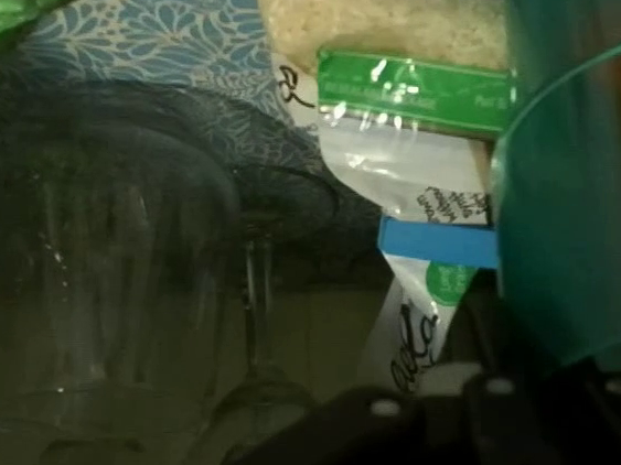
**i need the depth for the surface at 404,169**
around 249 mm

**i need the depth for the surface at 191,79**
around 282 mm

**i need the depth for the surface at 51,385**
around 247 mm

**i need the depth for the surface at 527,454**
around 100 mm

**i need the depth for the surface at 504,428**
around 109 mm

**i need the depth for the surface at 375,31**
around 235 mm

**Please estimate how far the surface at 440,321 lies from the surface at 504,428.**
around 164 mm

